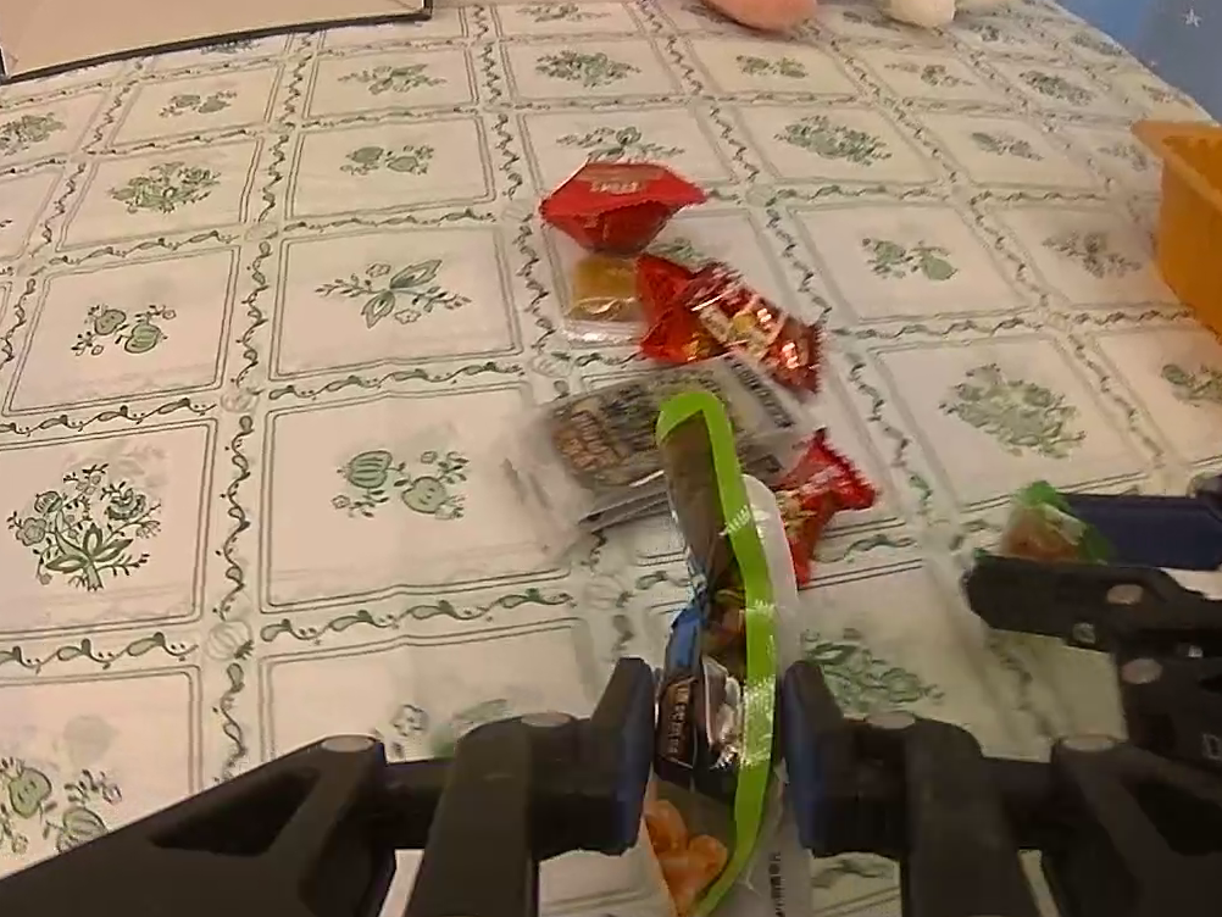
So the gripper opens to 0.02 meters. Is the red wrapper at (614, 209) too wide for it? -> Yes.
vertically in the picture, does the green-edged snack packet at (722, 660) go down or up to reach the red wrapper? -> Up.
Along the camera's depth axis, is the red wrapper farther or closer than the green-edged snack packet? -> Farther.
